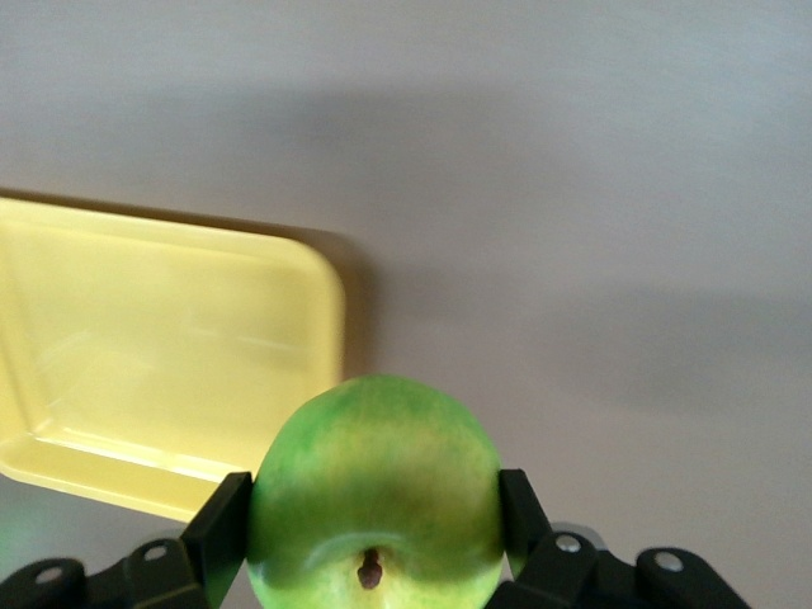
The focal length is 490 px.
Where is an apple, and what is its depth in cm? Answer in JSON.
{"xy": [376, 510], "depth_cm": 12.6}
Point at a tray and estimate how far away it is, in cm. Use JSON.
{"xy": [165, 343], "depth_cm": 36.9}
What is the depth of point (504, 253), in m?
0.297
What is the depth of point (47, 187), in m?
0.341
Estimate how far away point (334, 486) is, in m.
0.128
